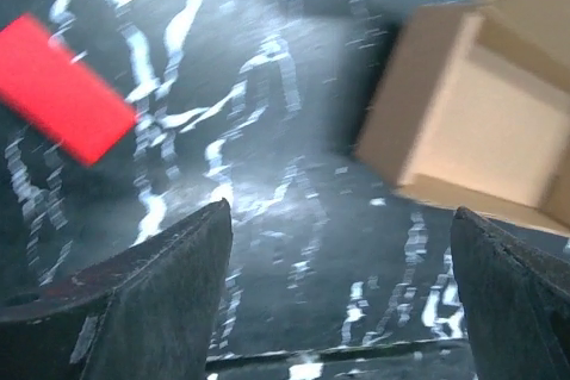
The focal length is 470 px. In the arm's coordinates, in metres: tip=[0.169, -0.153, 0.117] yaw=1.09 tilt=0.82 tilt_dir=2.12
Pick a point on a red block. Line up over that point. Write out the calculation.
Red block: pixel (28, 70)
Where the gripper would land: (241, 158)
Offset right in the image ≈ -0.088 m
Offset up in the image ≈ 0.045 m
Image right, in the arm's axes = (cos(yaw), sin(yaw)) = (cos(1.09), sin(1.09)) = (0.462, 0.887)
Image up, in the arm's axes = (-sin(yaw), cos(yaw)) = (-0.887, 0.462)
Move = offset right × image right + offset up × image up = -0.088 × (0.462, 0.887) + 0.045 × (-0.887, 0.462) = (-0.081, -0.057) m
New position = tip + move = (0.169, -0.153) + (-0.081, -0.057) = (0.088, -0.210) m
Length of the move = √((-0.081)² + (-0.057)²) = 0.099 m
Lined up already (within 0.02 m)? 0.099 ≥ 0.02, so no
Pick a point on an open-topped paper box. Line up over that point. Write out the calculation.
Open-topped paper box: pixel (515, 106)
Where the gripper would land: (241, 158)
Offset right in the image ≈ 0.182 m
Offset up in the image ≈ 0.021 m
Image right, in the arm's axes = (cos(yaw), sin(yaw)) = (cos(1.09), sin(1.09)) = (0.462, 0.887)
Image up, in the arm's axes = (-sin(yaw), cos(yaw)) = (-0.887, 0.462)
Move = offset right × image right + offset up × image up = 0.182 × (0.462, 0.887) + 0.021 × (-0.887, 0.462) = (0.065, 0.171) m
New position = tip + move = (0.169, -0.153) + (0.065, 0.171) = (0.234, 0.018) m
Length of the move = √(0.065² + 0.171²) = 0.183 m
Lined up already (within 0.02 m)? 0.183 ≥ 0.02, so no
